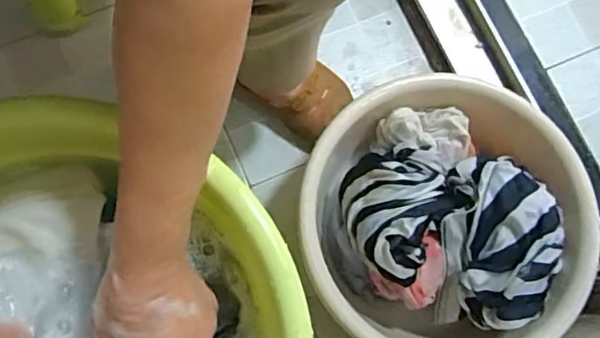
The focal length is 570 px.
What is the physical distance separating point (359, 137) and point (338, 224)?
10.8cm

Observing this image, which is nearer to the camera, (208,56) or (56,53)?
(208,56)

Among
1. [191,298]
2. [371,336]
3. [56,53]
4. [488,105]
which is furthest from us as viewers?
[56,53]

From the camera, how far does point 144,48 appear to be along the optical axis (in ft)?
0.979

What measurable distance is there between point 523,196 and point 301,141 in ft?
0.881

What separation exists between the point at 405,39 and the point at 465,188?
252mm

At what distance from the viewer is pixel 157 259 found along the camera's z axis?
1.175 ft

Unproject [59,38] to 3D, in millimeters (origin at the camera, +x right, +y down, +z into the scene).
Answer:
(-313, -169, 721)

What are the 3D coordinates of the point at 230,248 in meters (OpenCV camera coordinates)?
(-0.055, 0.062, 0.439)

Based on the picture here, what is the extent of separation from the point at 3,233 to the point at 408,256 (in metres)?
0.378

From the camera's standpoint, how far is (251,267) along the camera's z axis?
16.62 inches

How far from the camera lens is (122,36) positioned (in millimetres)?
307

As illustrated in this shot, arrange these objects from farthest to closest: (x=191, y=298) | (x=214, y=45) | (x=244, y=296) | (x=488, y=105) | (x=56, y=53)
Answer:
(x=56, y=53)
(x=488, y=105)
(x=244, y=296)
(x=191, y=298)
(x=214, y=45)

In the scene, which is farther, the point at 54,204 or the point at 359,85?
the point at 359,85

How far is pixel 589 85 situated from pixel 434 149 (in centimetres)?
27.0

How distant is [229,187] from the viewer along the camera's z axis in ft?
1.271

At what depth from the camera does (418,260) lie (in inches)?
23.23

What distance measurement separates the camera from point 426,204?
60.3 cm

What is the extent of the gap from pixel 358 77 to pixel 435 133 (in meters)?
0.152

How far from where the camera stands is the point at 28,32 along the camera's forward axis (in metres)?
0.710

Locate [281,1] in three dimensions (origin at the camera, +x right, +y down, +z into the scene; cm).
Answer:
(-1.2, -10.4, 35.0)

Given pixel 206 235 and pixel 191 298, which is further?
pixel 206 235

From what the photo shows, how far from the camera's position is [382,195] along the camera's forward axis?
0.603 meters
